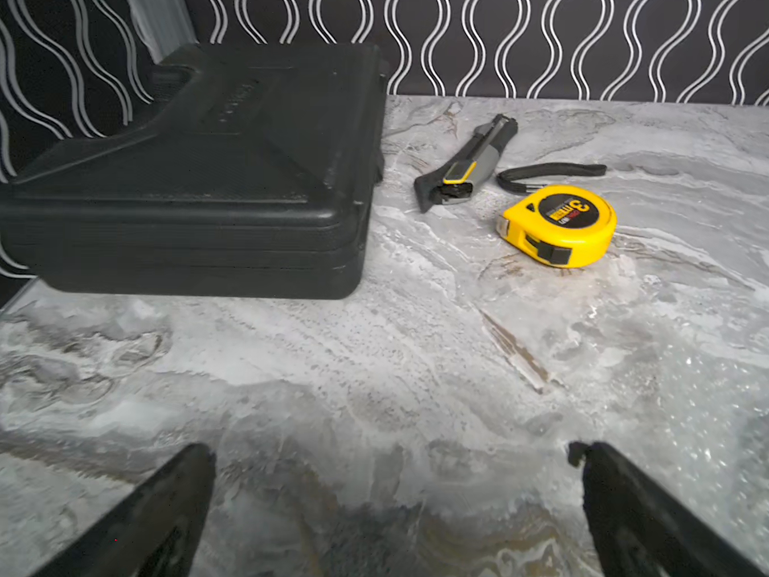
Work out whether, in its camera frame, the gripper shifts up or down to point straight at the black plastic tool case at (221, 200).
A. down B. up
B
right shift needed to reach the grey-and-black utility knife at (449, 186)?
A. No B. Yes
B
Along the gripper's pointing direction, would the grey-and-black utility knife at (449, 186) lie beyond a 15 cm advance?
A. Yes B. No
A
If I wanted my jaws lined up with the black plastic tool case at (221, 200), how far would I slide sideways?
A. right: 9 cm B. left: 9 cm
B
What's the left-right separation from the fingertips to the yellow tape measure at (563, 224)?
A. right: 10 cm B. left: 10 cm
A
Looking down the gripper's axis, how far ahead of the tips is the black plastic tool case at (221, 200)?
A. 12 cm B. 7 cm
A
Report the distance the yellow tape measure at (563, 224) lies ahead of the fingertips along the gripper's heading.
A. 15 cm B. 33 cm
A
